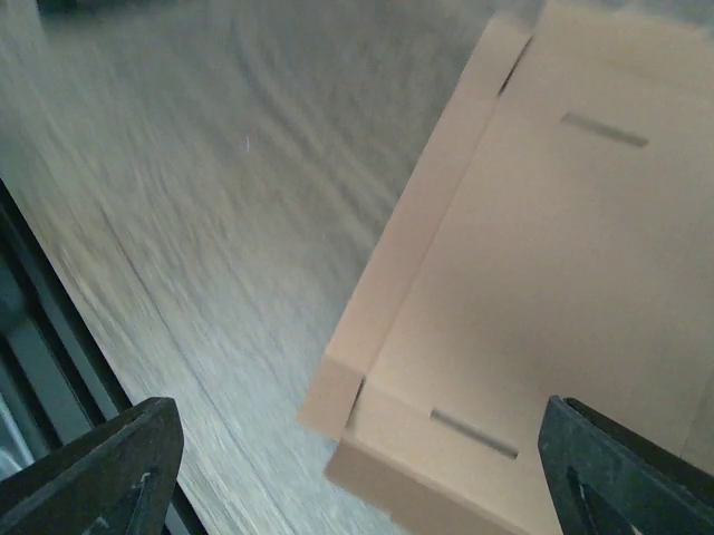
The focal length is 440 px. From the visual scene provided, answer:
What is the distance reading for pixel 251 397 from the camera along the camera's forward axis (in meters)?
0.254

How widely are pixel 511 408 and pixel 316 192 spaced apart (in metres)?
0.172

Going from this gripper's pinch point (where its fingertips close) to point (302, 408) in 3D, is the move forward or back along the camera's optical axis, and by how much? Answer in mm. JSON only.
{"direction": "forward", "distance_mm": 155}

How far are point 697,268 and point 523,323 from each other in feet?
0.336

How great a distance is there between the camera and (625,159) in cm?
26.0

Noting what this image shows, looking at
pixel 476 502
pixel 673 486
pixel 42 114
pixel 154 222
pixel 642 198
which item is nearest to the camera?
pixel 673 486

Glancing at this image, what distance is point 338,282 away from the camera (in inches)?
10.37

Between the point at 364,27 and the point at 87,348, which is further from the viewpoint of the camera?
the point at 364,27

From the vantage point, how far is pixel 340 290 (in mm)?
262

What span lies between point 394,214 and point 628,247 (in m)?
0.137

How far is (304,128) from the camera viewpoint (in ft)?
0.946

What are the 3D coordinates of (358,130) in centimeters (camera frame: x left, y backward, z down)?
(-0.2, -28.4, -8.9)

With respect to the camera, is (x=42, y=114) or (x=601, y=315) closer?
(x=601, y=315)

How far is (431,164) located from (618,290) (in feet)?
0.430

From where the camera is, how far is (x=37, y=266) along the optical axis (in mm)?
288

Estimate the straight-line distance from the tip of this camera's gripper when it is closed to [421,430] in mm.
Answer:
159

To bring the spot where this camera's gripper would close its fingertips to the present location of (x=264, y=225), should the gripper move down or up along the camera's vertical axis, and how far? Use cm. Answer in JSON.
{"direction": "up", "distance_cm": 6.1}

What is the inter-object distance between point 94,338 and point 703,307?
1.181 ft

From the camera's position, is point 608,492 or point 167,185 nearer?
point 608,492

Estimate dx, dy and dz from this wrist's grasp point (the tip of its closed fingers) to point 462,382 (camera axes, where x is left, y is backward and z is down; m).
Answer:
(-0.059, -0.148, 0.030)

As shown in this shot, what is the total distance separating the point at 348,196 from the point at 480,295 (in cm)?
10.0

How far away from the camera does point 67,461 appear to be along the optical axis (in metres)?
0.066

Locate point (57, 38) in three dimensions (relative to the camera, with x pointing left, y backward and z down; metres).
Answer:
(0.226, -0.328, -0.175)

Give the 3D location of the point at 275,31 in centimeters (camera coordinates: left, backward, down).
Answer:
(5.7, -30.7, -16.8)

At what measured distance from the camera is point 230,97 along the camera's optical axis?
0.300m

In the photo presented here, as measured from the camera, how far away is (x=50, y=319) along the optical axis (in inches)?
10.94

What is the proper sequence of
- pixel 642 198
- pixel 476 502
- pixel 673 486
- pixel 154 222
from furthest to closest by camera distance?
pixel 154 222 > pixel 642 198 > pixel 476 502 > pixel 673 486
